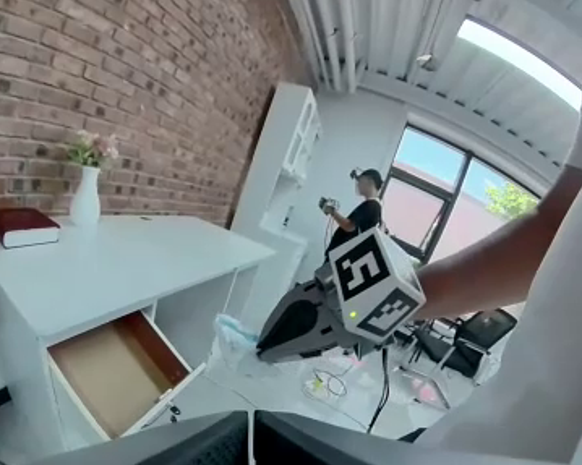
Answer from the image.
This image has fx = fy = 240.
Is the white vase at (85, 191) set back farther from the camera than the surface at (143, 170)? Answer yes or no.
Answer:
no
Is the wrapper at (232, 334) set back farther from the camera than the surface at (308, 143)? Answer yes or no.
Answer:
no
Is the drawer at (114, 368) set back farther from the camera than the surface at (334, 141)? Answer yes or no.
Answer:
no
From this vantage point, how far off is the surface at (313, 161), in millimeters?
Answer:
roughly 3691 millimeters
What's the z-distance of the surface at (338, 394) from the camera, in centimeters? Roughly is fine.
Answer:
roughly 163 centimeters
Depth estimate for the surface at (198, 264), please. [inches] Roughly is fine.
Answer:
roughly 33 inches
